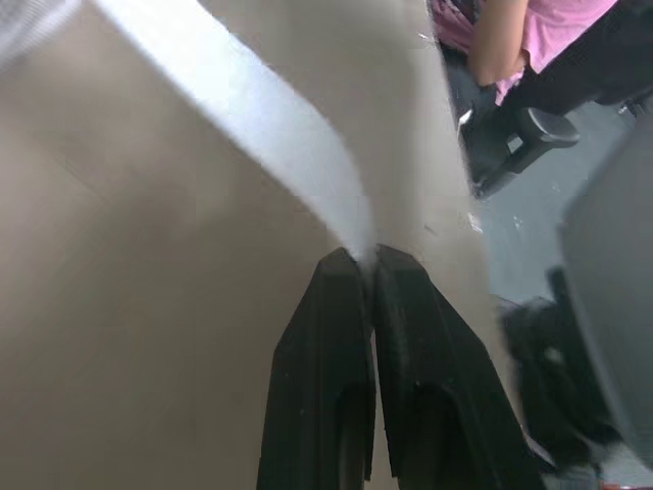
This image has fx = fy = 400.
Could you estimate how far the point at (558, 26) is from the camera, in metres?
0.799
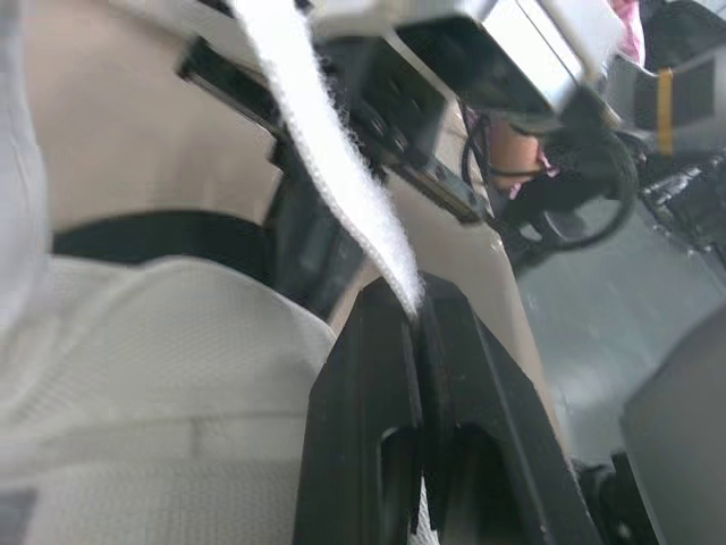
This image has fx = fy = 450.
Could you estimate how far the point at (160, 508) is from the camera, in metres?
0.071
